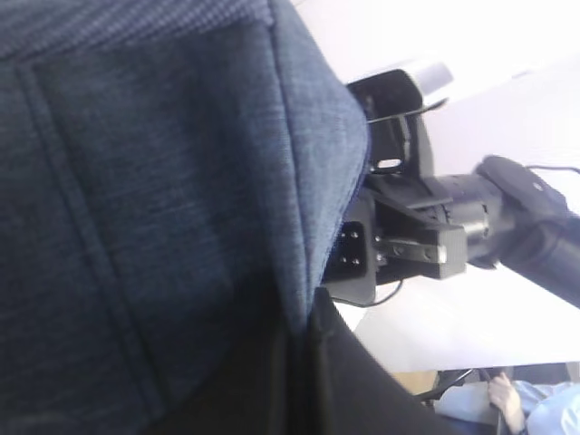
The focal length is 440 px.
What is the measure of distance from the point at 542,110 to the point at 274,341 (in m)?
0.773

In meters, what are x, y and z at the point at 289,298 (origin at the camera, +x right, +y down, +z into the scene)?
(0.000, 0.020, 0.095)

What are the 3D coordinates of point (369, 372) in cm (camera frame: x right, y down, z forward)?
(1.4, 2.9, 7.8)

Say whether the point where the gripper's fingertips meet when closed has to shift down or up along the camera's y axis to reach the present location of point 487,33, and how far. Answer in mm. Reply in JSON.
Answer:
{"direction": "up", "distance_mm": 297}

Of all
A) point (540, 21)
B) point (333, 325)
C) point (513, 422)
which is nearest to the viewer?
point (333, 325)

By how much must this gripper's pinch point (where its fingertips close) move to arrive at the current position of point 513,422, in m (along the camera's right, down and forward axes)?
(0.677, 0.634, 1.250)

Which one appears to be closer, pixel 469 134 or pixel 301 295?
pixel 301 295

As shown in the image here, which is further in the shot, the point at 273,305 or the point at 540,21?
the point at 540,21

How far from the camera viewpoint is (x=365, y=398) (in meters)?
0.070

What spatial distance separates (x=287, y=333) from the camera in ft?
0.305

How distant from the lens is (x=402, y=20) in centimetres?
68.7

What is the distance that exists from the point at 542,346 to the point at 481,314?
119mm

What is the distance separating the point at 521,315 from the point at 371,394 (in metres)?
0.913

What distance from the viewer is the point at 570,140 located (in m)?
0.714

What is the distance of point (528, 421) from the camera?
1370 mm

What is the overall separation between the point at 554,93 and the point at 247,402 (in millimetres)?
791

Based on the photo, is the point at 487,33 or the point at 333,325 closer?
the point at 333,325

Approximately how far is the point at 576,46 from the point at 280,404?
80.3 centimetres

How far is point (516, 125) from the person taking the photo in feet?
2.439

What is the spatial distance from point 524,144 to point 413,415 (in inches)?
30.88

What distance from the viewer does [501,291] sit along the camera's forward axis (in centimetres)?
86.0

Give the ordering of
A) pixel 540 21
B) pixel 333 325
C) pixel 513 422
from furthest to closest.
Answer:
pixel 513 422 → pixel 540 21 → pixel 333 325

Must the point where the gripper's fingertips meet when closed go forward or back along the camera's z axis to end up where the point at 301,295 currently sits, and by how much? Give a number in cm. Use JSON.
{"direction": "back", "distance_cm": 2.5}

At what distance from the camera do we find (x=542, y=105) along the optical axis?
0.719 metres

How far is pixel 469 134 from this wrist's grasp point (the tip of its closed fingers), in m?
0.741

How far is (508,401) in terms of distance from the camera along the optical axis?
1383mm

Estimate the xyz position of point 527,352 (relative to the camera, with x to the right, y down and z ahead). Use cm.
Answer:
(46.0, 29.1, 87.2)
